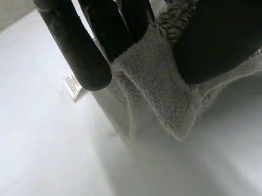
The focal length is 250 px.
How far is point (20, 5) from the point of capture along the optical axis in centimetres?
68.7

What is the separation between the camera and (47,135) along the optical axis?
0.33m

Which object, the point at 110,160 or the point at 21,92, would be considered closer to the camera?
the point at 110,160

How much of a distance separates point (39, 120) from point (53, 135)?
0.143 feet

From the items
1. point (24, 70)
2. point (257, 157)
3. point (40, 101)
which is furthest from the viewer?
point (24, 70)

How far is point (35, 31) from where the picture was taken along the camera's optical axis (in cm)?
58.6

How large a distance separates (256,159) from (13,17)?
2.290 feet

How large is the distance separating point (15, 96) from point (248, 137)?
0.36m

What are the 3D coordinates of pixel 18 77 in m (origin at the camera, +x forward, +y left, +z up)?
(0.465, 0.195, 0.037)

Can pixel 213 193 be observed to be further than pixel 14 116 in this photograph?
No

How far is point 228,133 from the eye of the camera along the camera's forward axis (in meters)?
0.22

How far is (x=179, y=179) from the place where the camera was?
21.8 centimetres

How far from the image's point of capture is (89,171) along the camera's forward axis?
26.5cm

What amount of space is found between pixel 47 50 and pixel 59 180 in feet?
0.93

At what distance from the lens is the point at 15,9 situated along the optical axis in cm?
69.0

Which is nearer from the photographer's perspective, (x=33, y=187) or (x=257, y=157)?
(x=257, y=157)

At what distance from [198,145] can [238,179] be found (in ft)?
0.15

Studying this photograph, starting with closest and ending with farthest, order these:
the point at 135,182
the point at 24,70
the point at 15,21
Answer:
the point at 135,182, the point at 24,70, the point at 15,21

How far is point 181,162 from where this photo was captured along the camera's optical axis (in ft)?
0.74

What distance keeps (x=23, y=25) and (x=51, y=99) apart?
370 millimetres

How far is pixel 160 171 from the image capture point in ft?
0.75

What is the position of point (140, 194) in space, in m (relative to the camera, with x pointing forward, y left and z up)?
(0.226, -0.009, -0.085)

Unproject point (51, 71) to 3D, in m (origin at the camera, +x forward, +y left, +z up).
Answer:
(0.425, 0.128, 0.044)
